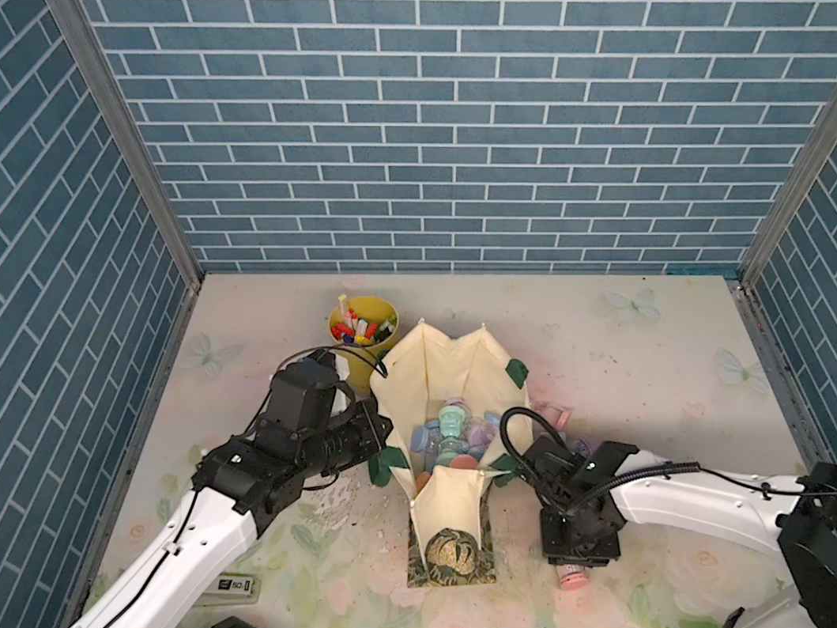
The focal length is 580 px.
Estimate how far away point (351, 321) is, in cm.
98.3
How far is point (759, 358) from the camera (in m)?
1.110
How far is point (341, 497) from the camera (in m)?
0.923
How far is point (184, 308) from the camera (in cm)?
123.0
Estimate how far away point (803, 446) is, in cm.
100.6
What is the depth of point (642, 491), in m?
0.585
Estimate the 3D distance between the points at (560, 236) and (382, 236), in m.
0.367
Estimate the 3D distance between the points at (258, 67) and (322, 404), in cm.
61.4
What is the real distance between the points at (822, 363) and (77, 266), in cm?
125.4
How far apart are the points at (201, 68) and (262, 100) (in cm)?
9.8
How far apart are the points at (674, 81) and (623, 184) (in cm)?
20.6
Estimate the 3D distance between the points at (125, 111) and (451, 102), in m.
0.542
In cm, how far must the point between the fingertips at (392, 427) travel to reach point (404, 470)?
6.8
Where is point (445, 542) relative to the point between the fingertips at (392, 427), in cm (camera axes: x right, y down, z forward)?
7.1, 17.0, 3.9
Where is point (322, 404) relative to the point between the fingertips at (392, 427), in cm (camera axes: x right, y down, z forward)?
-5.4, -5.6, -18.4
